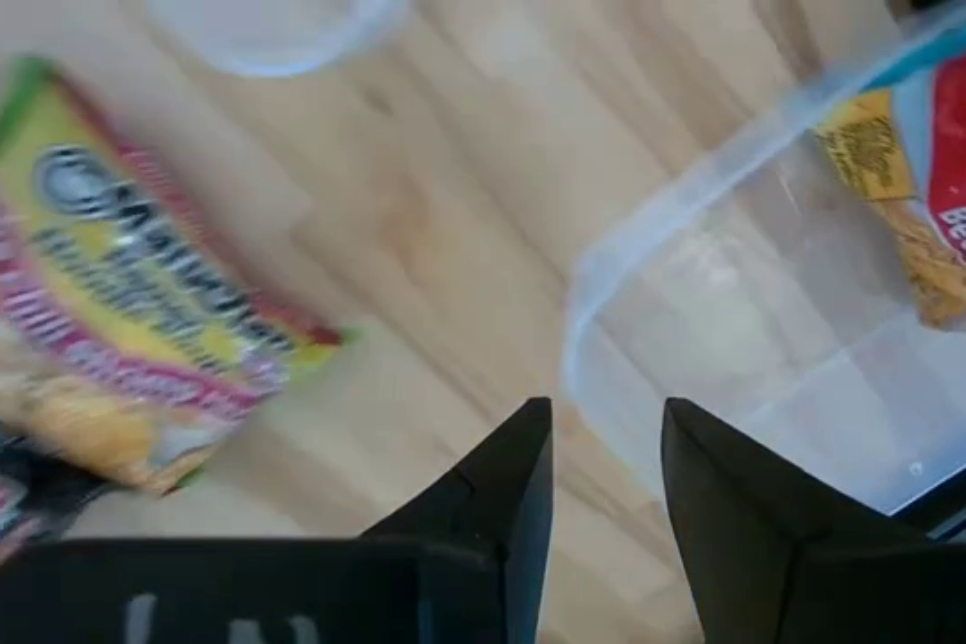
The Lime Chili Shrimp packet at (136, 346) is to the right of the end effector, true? No
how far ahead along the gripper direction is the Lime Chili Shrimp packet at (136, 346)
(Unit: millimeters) 91
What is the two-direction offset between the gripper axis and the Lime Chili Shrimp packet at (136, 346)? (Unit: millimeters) left: 159 and down: 22
